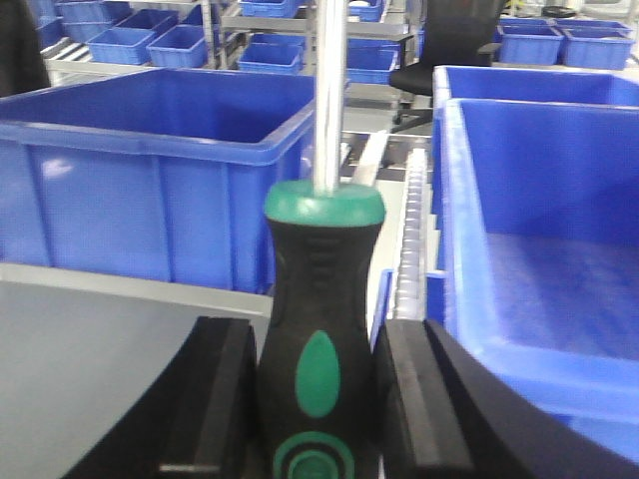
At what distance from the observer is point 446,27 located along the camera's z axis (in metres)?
2.77

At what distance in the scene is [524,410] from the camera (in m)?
0.08

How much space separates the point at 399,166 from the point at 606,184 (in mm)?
543

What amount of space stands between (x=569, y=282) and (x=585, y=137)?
0.560 feet

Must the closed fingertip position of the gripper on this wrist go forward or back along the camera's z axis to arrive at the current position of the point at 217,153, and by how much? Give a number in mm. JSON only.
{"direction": "forward", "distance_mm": 304}

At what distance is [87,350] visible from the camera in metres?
0.42

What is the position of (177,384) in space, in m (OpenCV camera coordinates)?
(-0.024, 0.028, 0.085)

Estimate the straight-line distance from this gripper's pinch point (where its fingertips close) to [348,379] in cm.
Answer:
3.2

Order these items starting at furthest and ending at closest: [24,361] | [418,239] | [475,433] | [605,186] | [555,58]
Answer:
[555,58] > [418,239] > [605,186] > [24,361] > [475,433]

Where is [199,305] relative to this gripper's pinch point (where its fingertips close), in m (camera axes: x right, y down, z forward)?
(-0.117, 0.051, 0.362)

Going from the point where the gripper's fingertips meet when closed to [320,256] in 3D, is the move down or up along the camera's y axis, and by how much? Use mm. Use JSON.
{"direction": "up", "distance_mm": 23}

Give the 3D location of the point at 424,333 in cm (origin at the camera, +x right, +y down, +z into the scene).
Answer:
(2.2, 2.3, 10.1)

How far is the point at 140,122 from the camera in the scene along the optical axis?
0.81 metres

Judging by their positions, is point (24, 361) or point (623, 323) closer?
point (24, 361)

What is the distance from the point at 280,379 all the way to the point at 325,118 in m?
0.06

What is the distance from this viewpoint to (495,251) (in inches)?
23.60

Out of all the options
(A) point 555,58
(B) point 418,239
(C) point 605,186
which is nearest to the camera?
(C) point 605,186

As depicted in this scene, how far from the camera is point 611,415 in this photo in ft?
0.55

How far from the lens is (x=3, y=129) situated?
1.509 ft

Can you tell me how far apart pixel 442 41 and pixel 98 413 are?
9.370 ft

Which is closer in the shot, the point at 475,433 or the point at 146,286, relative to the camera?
the point at 475,433

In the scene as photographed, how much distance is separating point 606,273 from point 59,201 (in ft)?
1.93

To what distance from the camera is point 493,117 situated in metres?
0.58

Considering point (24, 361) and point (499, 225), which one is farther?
point (499, 225)

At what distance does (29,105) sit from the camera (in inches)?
23.22

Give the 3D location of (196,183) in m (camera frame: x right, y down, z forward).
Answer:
(-0.112, -0.037, 0.451)

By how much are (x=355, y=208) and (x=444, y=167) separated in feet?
1.04
